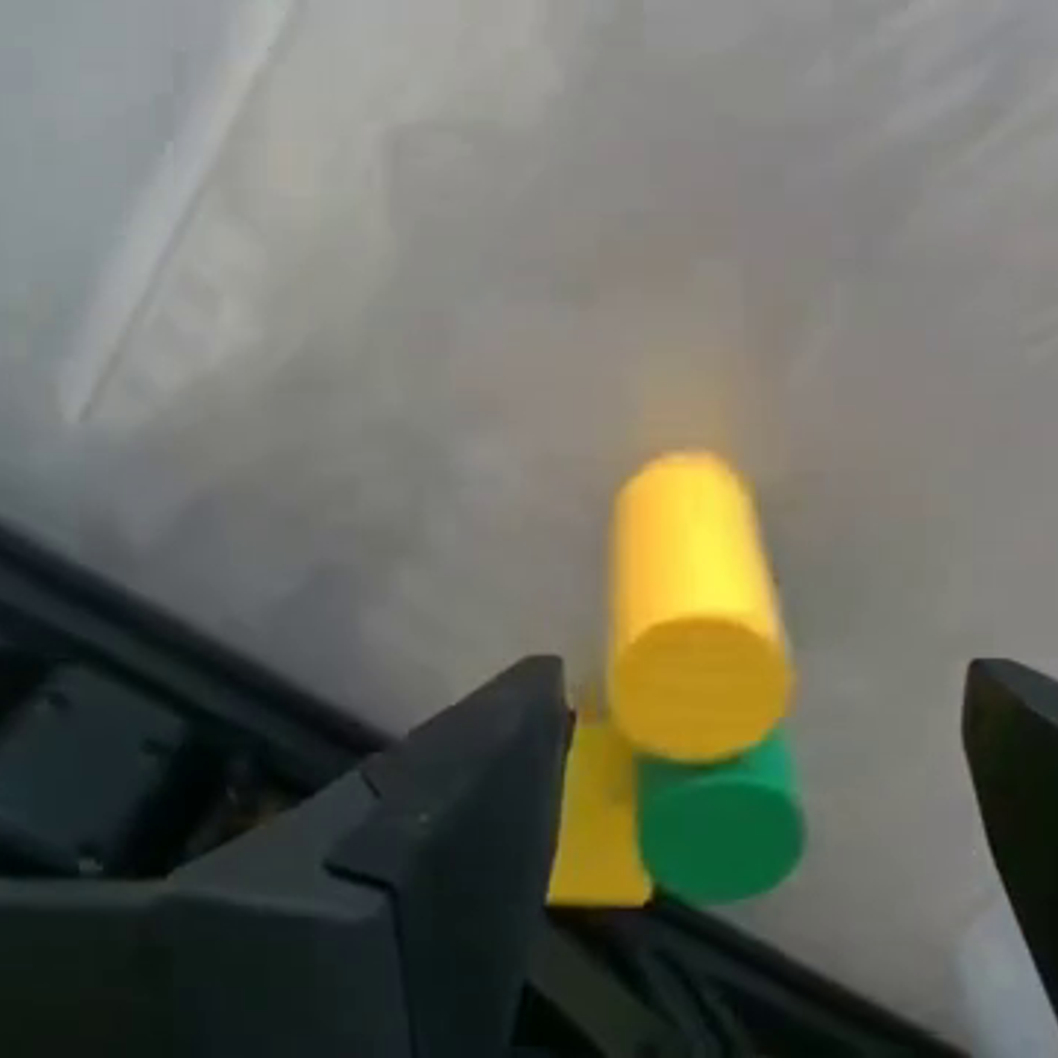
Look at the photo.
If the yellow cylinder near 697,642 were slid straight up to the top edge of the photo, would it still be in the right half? yes
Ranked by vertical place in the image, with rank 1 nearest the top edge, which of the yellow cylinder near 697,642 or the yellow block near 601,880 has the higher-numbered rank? the yellow block
